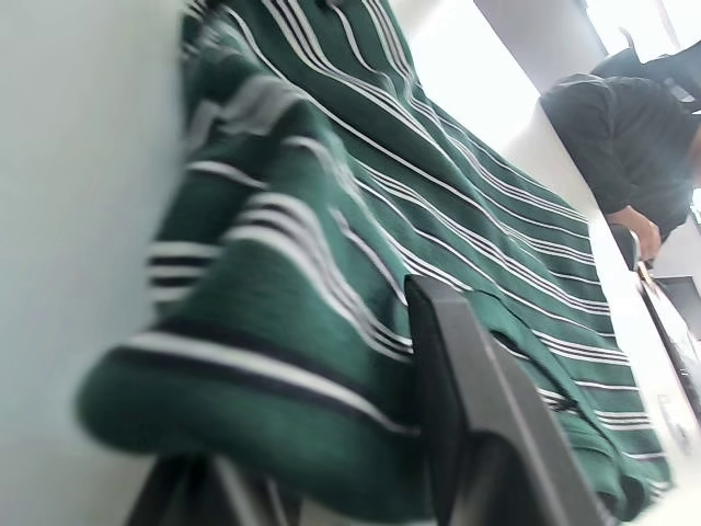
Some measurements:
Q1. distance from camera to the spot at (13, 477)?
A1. Somewhere near 6.0 centimeters.

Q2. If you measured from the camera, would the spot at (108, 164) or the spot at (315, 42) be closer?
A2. Pretty sure it's the spot at (108, 164).

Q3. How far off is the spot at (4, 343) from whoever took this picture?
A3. The spot at (4, 343) sits about 6.6 centimeters away.

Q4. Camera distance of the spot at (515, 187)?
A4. I'd say 27.0 centimeters.

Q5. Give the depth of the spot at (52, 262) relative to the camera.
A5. About 7.6 centimeters.

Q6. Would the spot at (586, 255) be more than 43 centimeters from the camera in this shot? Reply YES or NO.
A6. NO

